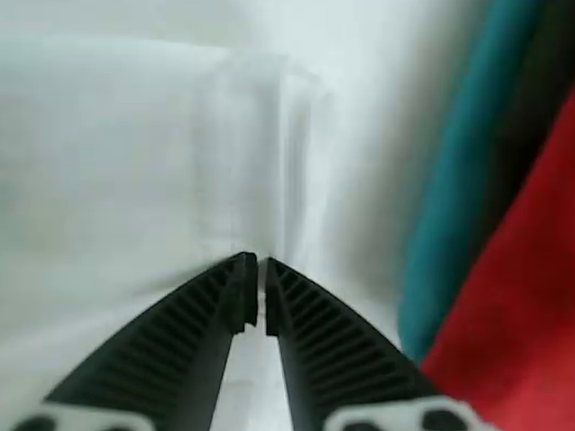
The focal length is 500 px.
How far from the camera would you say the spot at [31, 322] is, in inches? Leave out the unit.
6
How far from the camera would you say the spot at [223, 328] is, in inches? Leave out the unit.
4
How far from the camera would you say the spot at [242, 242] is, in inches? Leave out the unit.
6
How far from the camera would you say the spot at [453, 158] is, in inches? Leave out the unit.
5
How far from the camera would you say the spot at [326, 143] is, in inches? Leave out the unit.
5
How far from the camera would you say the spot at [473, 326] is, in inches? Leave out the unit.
4
